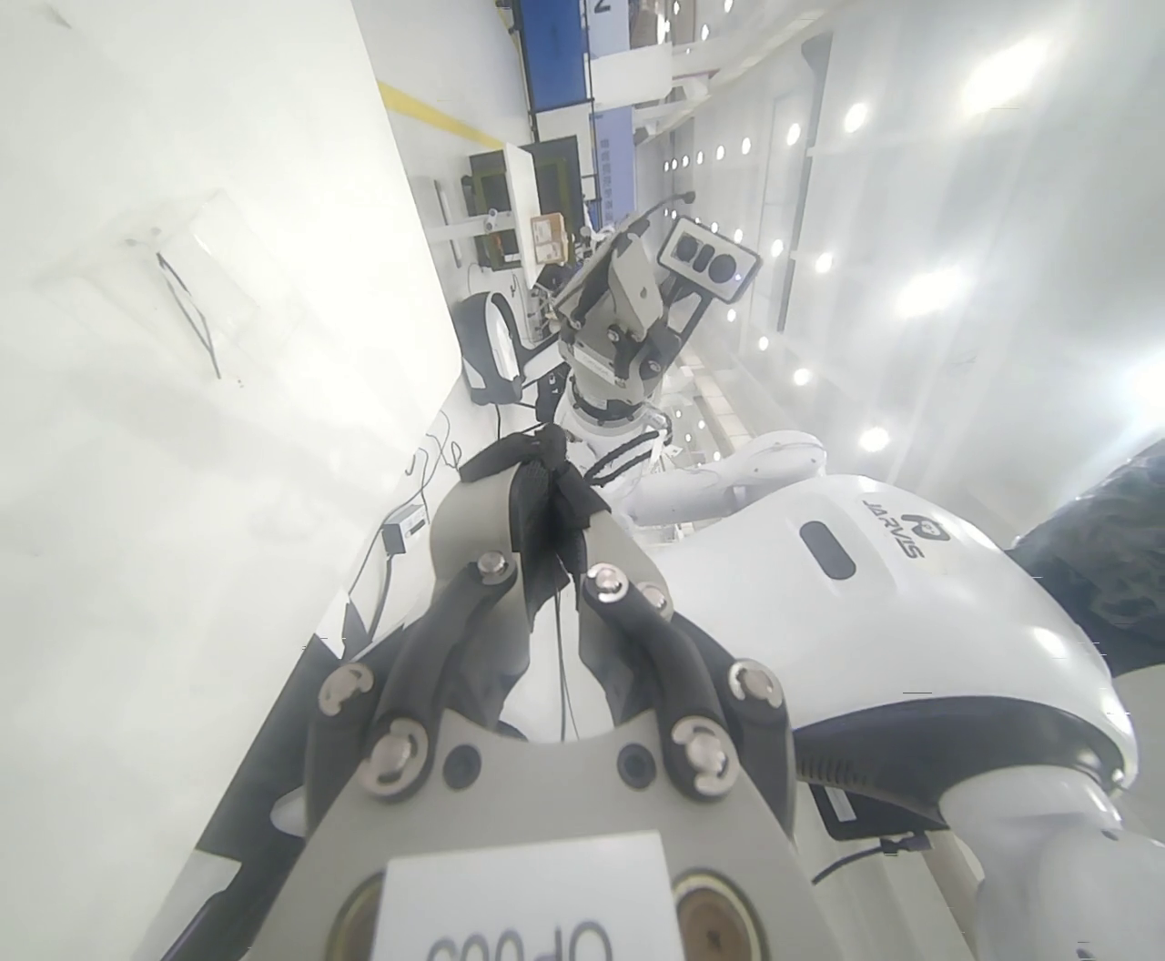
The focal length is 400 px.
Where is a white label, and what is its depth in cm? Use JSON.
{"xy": [592, 899], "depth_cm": 4.4}
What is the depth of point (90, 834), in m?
0.21
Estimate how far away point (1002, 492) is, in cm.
310.3
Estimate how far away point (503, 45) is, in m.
4.64
